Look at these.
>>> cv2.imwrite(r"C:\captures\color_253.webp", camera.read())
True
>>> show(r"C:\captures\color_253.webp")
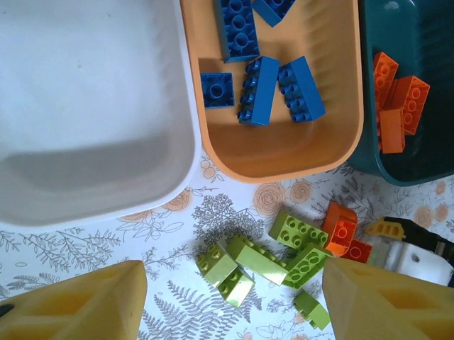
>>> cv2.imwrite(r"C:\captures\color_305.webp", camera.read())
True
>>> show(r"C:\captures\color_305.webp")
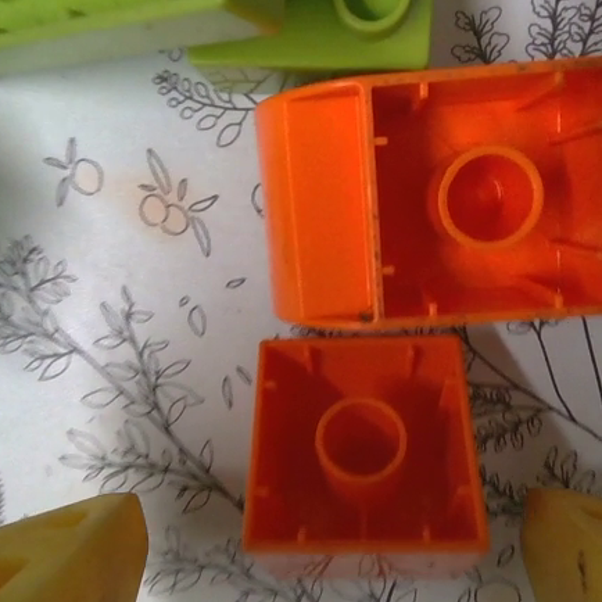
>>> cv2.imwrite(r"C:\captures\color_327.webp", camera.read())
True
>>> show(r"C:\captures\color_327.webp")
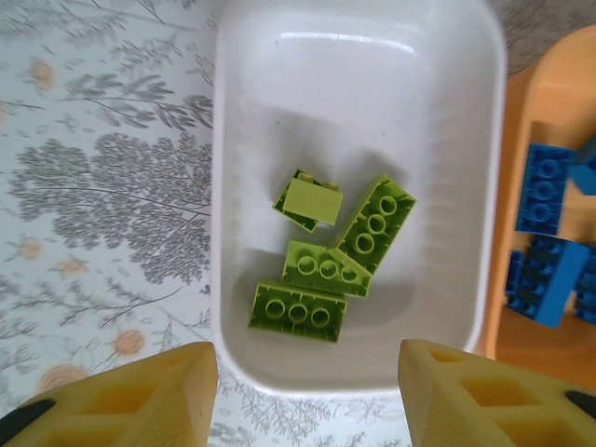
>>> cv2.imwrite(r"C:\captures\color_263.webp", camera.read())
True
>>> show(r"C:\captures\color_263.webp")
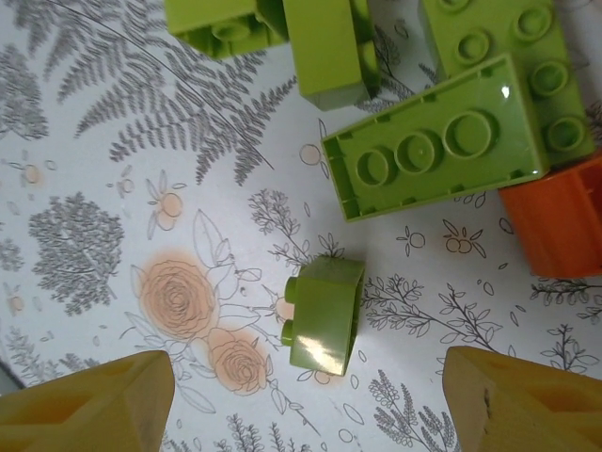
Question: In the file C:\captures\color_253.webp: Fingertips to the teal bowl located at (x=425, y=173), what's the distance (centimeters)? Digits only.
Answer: 32.0

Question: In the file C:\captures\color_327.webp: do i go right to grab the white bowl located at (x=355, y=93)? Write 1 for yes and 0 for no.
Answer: 1

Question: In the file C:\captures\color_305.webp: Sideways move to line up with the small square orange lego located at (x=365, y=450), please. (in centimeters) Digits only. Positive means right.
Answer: 0.5

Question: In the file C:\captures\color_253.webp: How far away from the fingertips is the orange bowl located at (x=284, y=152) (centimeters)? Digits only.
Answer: 22.8

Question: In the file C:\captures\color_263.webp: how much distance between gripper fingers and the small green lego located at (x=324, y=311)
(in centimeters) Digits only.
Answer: 2.6

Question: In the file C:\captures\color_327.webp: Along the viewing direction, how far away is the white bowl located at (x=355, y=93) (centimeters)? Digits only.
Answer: 26.0

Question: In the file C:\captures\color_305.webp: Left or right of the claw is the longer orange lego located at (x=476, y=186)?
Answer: right

